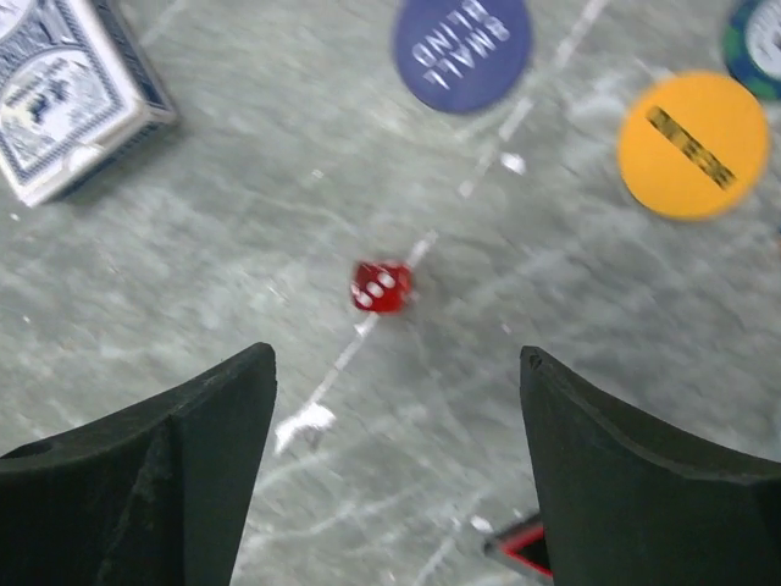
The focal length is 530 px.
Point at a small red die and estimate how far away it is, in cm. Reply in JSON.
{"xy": [378, 287], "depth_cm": 18.7}
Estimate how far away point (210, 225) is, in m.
0.211
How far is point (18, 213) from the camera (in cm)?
22.3
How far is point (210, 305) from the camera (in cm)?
21.7
